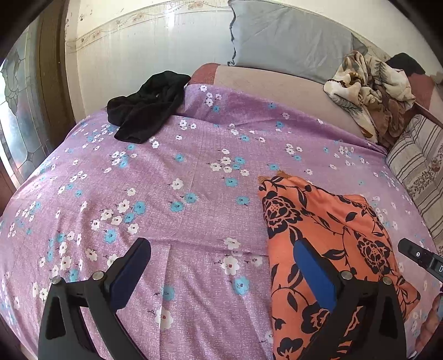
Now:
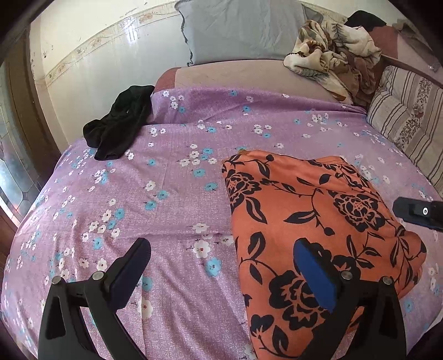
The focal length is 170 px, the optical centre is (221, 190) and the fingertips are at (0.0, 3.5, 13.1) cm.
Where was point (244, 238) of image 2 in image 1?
[284, 266]
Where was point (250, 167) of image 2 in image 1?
[291, 193]
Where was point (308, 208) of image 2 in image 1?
[339, 247]
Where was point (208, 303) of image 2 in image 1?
[232, 320]
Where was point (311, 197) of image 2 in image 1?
[342, 236]
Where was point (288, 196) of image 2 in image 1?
[325, 232]
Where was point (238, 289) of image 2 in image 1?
[263, 310]
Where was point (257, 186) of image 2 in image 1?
[299, 216]
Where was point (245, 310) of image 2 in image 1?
[268, 330]
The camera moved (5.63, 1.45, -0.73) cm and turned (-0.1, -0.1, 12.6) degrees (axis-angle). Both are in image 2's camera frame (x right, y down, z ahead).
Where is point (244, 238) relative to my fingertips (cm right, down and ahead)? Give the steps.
In image 1: (284, 266)
Lens distortion: too large to triangulate
Estimated depth ≈ 15.5 cm
Right of the camera = (x - centre x) · depth / focal length = (244 - 221) · 15.5 / 170 = 2.1 cm
Down from the camera = (y - centre y) · depth / focal length = (238 - 190) · 15.5 / 170 = 4.4 cm
From the fingertips = (right, down, depth) - fingertips = (2.1, 4.4, 15.5) - (0.0, 3.5, 13.1) = (2.1, 0.9, 2.4) cm
Is that point where the fingertips would close? no
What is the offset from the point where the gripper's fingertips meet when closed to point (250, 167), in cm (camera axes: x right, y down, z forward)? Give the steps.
In image 1: (291, 193)
Lens distortion: too large to triangulate
Estimated depth ≈ 23.3 cm
Right of the camera ≈ 4.1 cm
Down from the camera ≈ -3.3 cm
From the fingertips = (right, down, depth) - fingertips = (4.1, -3.3, 23.3) - (0.0, 3.5, 13.1) = (4.1, -6.8, 10.2) cm
Is that point where the fingertips would close? no
